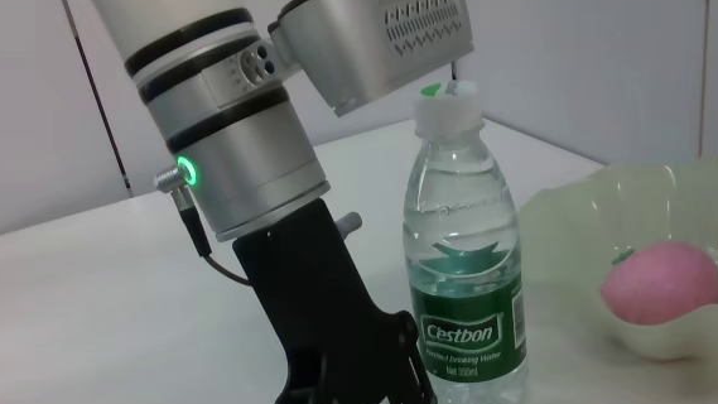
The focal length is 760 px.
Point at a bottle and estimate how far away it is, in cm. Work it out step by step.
Pixel: (461, 221)
Edges: (406, 256), (519, 244)
Size in pixels = √((519 − 406)² + (256 − 244)²) = 114 px
Actual size ≈ 5.7 cm
Depth = focal length × actual size / size in pixels = 760 × 5.7 / 114 = 38.0 cm
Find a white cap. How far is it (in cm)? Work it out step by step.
Pixel: (447, 109)
Edges: (415, 114), (480, 104)
Size in pixels = √((480 − 415)² + (114 − 104)²) = 66 px
Actual size ≈ 3.0 cm
Depth = focal length × actual size / size in pixels = 760 × 3.0 / 66 = 34.5 cm
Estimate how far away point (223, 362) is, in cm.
52.1
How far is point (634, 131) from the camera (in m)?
0.67
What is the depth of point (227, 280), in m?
0.63
